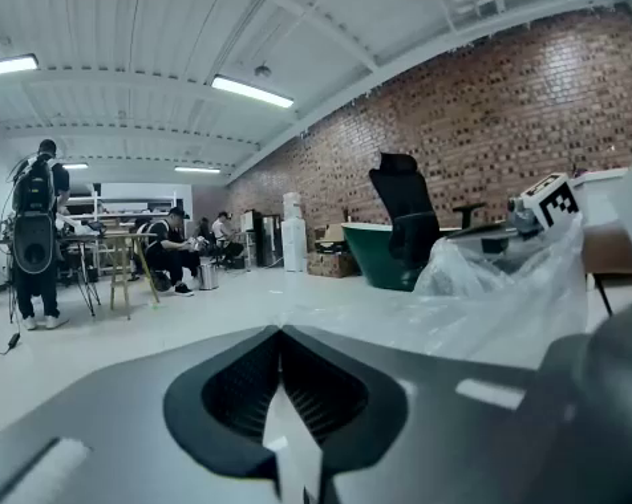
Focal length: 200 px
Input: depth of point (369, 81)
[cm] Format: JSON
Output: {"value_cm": 215.7}
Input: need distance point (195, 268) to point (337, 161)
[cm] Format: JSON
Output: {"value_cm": 251.3}
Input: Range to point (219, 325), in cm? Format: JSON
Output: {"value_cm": 124.2}
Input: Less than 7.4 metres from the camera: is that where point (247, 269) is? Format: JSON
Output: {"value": true}
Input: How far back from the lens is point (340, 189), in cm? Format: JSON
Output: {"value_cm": 282.0}
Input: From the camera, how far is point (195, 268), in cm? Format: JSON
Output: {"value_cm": 235.1}
